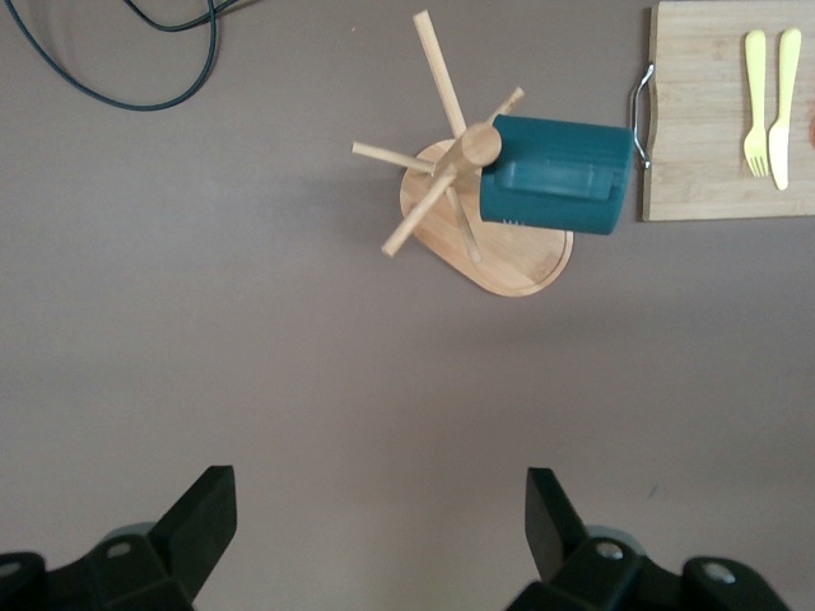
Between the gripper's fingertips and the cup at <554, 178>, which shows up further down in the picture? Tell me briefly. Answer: The gripper's fingertips are further down in the picture.
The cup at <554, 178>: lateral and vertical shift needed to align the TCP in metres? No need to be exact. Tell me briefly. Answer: Move 0.10m to the right and 0.13m up to align with the cup at <554, 178>.
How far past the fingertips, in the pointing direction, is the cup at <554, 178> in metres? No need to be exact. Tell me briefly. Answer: Estimated 0.16m.
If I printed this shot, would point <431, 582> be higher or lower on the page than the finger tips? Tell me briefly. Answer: In the shot, point <431, 582> appears lower than the finger tips.
